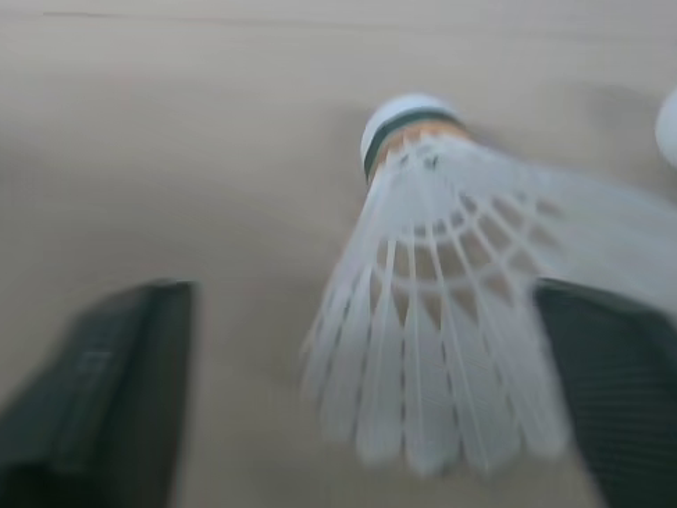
What's the depth to the surface at (462,480)? (in mm) Answer: roughly 107 mm
Tell me the distance from the viewpoint to the shuttlecock at (458,269). (in mm) Answer: roughly 135 mm
Which has the larger depth value, the surface at (423,466) or the surface at (452,259)? Answer: the surface at (452,259)
